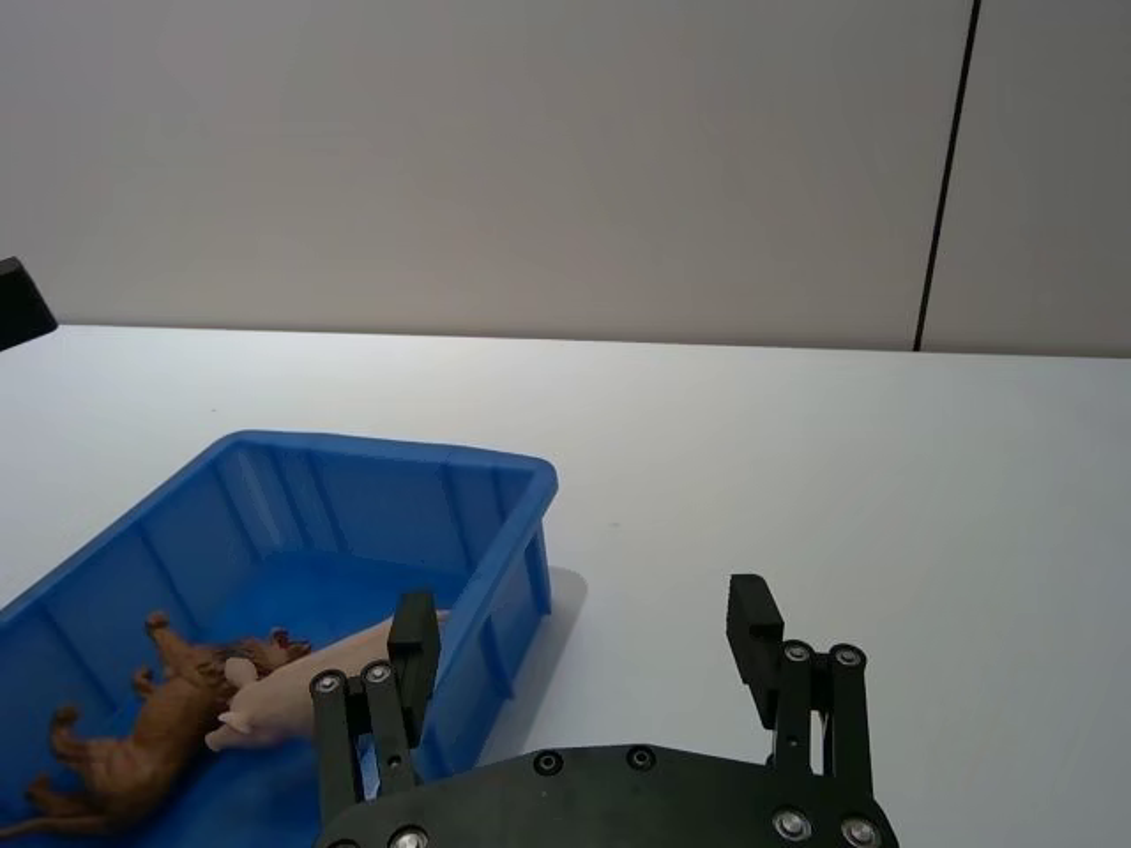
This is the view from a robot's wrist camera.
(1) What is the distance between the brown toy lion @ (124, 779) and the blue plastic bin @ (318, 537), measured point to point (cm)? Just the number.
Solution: 13.7
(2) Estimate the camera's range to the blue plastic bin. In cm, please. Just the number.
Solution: 35.9
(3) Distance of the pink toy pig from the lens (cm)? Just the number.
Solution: 23.6
